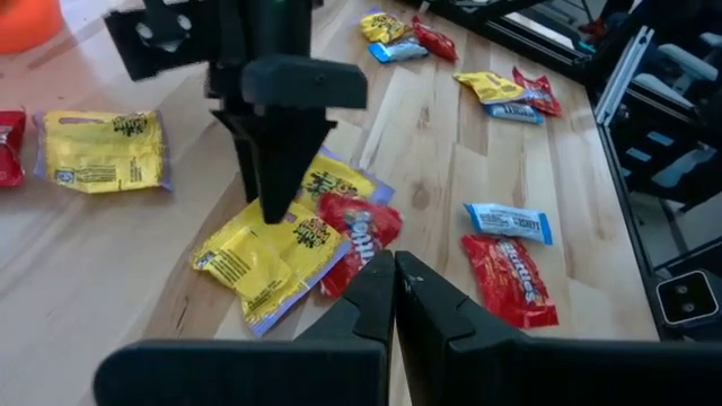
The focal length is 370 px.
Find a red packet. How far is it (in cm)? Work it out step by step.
Pixel: (512, 289)
Opposite edges: (494, 237), (526, 327)
Span in pixels = sqrt((526 - 494)^2 + (327 - 237)^2) = 96 px
Physical span ≈ 7.9 cm
Depth = focal length * physical span / span in pixels = 370 * 7.9 / 96 = 30.4 cm
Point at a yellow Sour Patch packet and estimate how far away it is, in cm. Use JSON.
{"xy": [104, 148], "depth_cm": 25.6}
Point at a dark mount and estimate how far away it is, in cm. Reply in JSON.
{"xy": [274, 86], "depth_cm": 15.2}
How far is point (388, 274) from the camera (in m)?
0.086
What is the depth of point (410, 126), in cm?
39.8
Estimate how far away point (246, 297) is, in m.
0.222
